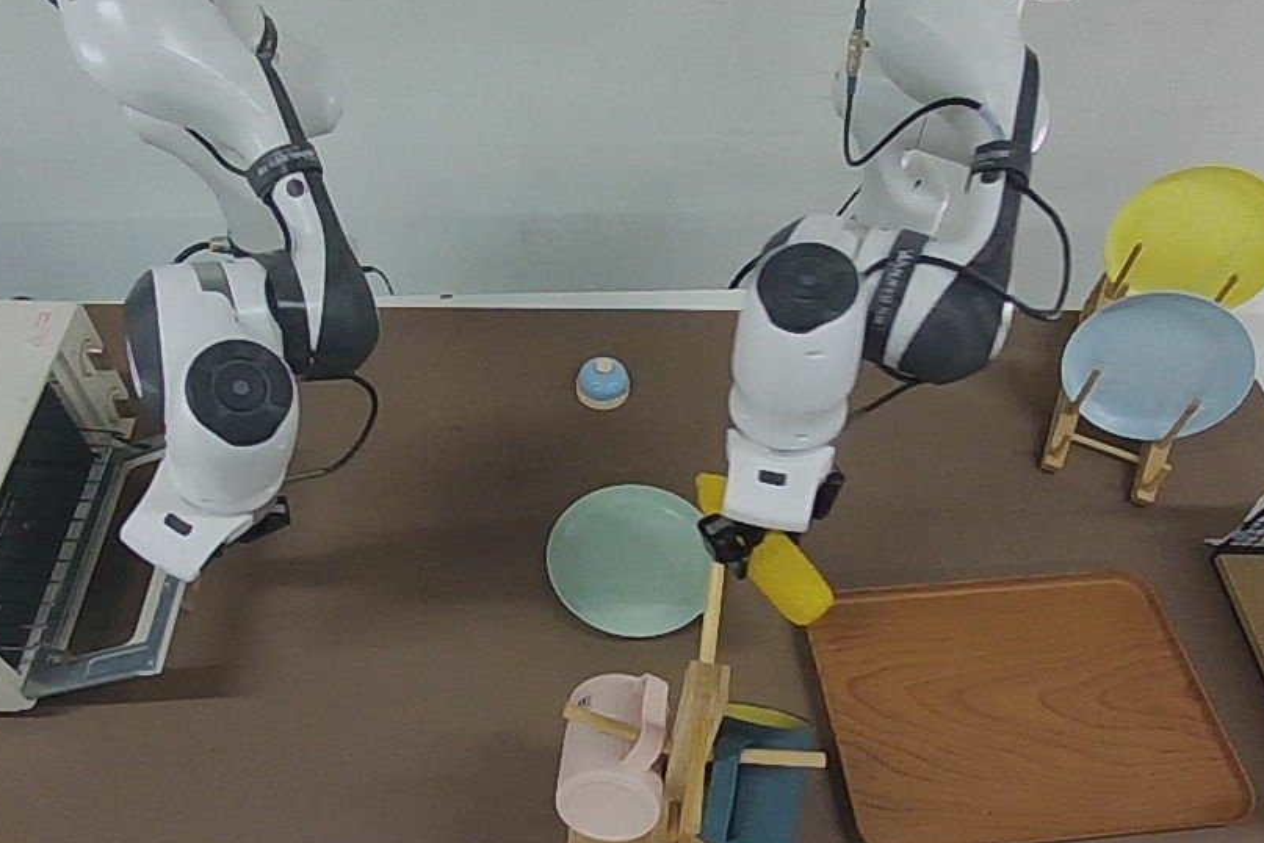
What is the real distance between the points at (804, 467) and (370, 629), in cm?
48.4
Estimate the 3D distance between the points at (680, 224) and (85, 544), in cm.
132.9
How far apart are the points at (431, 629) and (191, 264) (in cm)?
44.0
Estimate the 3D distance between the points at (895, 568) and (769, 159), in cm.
105.8
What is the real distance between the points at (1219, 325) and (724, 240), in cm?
107.1
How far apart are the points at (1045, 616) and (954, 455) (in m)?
0.213
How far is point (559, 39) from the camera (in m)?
1.599
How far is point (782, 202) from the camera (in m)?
1.876
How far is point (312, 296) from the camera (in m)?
0.707
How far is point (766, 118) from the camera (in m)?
1.733
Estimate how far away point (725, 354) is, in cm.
120.4
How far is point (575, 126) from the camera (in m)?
1.738
